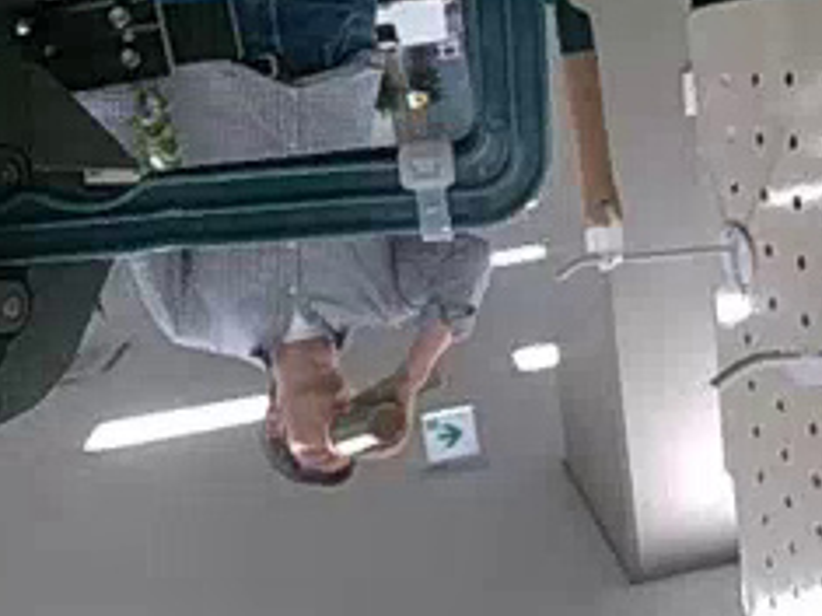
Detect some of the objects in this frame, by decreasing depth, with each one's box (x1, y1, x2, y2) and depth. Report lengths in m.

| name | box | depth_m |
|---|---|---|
| ceiling light | [84, 392, 269, 452] | 3.660 |
| ceiling light | [511, 343, 560, 374] | 3.500 |
| metal pegboard hook | [556, 224, 756, 290] | 0.417 |

